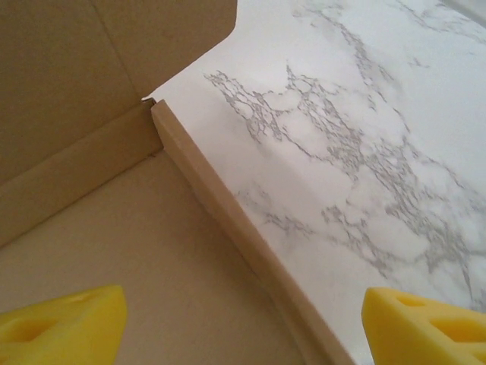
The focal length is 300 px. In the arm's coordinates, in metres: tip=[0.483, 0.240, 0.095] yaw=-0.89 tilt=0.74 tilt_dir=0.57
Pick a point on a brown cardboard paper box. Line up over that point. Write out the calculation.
Brown cardboard paper box: pixel (81, 61)
Where the gripper would land: (231, 291)
Gap right in the image ≈ -0.055 m
Gap up in the image ≈ 0.075 m
Image right, in the arm's axes = (cos(yaw), sin(yaw)) = (cos(-0.89), sin(-0.89)) = (0.629, -0.777)
Image up, in the arm's axes = (-sin(yaw), cos(yaw)) = (0.777, 0.629)
Move = gap right * image right + gap up * image up = -0.055 * (0.629, -0.777) + 0.075 * (0.777, 0.629) = (0.024, 0.090) m
New position = tip + move = (0.483, 0.240) + (0.024, 0.090) = (0.507, 0.330) m
Length of the move = sqrt(0.024^2 + 0.090^2) = 0.093 m
Already lined up (within 0.02 m)? 0.093 >= 0.02, so no
